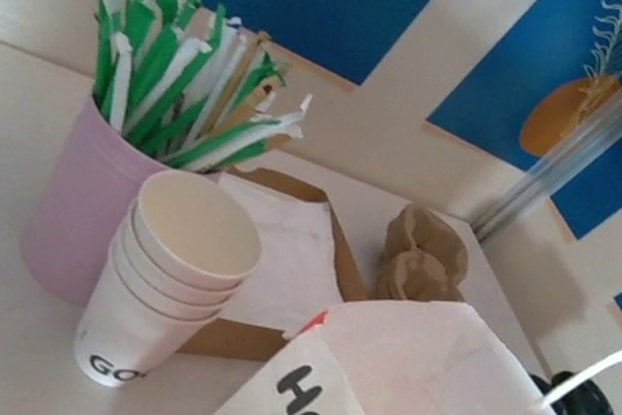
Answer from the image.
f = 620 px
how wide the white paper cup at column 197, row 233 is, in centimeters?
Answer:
It measures about 8.2 cm.
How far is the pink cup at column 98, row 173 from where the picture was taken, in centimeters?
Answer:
Around 40.6 cm.
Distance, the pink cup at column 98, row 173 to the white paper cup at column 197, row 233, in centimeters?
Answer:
That's roughly 8.8 cm.
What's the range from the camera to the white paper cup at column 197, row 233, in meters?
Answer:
Roughly 0.376 m from the viewpoint.
